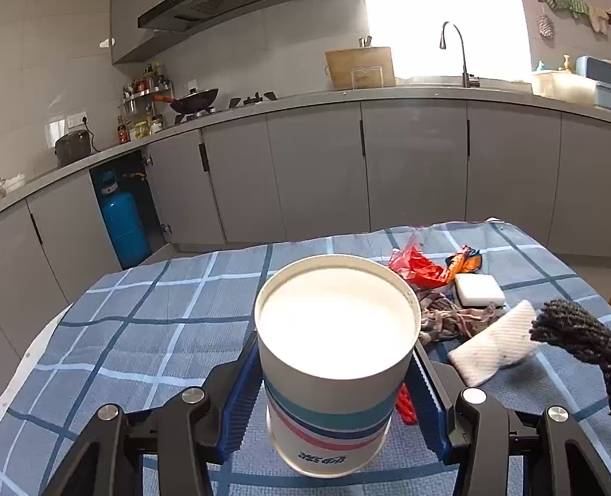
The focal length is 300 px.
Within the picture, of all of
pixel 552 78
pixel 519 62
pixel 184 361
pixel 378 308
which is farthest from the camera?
pixel 519 62

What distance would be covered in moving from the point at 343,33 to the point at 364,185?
1.001 m

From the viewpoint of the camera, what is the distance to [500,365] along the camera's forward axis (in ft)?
0.746

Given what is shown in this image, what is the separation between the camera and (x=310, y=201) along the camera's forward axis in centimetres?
140.0

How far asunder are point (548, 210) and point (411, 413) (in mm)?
1274

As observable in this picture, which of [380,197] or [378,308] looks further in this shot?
[380,197]

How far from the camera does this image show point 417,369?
3.48 inches

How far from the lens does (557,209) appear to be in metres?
0.969

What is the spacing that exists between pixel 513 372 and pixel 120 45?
2634mm

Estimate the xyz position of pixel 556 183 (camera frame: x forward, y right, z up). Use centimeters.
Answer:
(92.6, 104.6, 29.2)

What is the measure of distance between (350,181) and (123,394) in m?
1.186

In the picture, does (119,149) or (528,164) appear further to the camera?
(119,149)

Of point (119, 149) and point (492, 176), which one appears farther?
point (119, 149)

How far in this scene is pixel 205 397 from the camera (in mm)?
73

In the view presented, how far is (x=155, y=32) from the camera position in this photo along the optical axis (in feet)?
4.735

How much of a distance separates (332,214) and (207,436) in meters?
1.352

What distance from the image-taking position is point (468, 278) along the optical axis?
1.069 feet

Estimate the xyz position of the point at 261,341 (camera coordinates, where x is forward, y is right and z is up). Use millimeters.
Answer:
(86, -13, -28)

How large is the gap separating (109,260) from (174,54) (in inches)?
63.36

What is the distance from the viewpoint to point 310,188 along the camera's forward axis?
136.7 centimetres

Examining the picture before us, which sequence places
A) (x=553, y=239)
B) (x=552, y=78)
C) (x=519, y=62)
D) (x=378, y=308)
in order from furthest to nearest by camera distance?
(x=519, y=62) > (x=553, y=239) > (x=552, y=78) > (x=378, y=308)

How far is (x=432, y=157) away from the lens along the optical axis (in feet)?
3.633

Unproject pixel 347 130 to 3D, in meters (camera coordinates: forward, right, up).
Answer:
(1.183, 0.166, 0.488)
